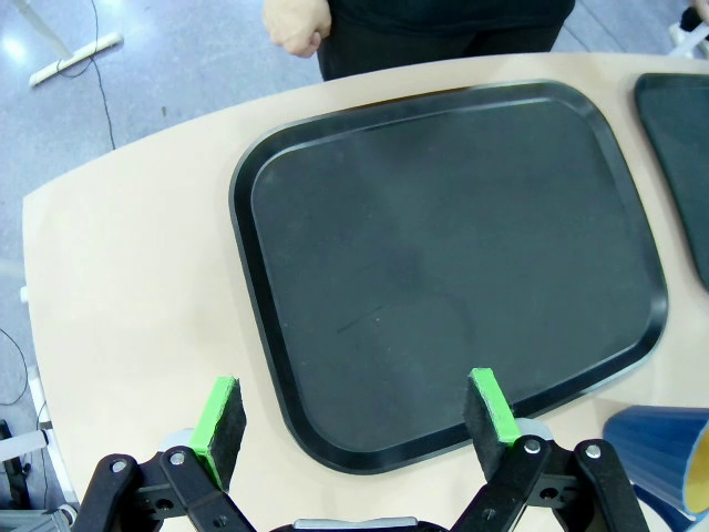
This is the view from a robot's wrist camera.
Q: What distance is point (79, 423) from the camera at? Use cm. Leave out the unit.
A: 26.2
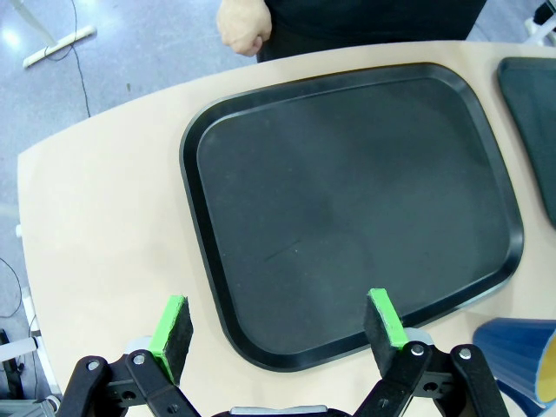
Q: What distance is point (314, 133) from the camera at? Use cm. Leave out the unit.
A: 30.2
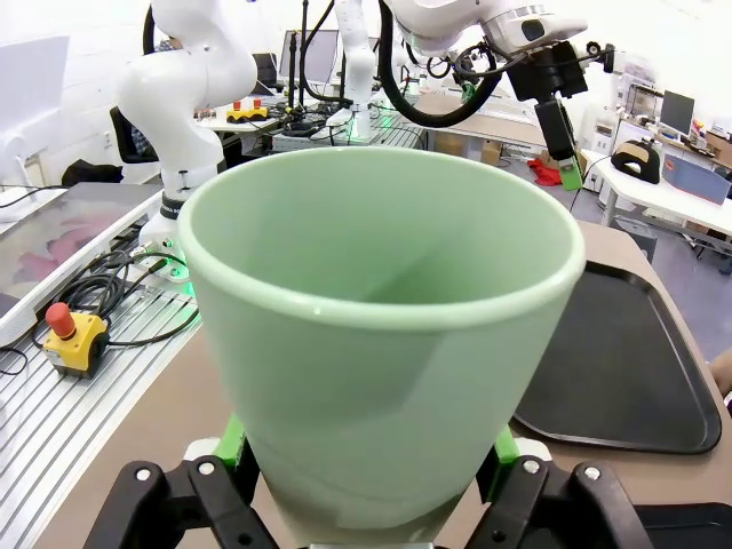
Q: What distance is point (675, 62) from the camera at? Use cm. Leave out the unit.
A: 324.6
